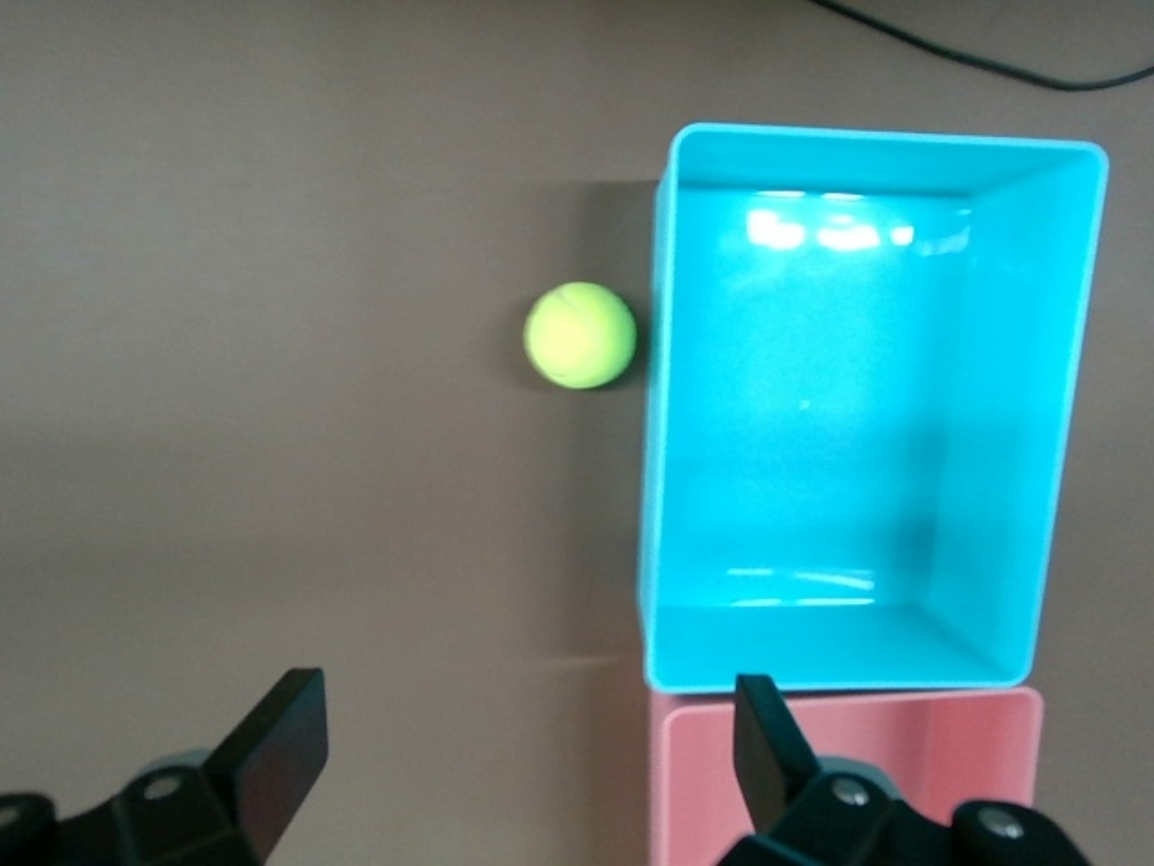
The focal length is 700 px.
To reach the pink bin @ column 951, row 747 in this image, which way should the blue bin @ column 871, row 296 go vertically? down
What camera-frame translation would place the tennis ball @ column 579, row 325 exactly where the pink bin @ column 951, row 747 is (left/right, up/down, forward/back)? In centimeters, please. right: 28.0, down: 30.2 and forward: 9.8
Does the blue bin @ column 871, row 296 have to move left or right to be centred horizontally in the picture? left
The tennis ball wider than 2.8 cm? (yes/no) Yes.
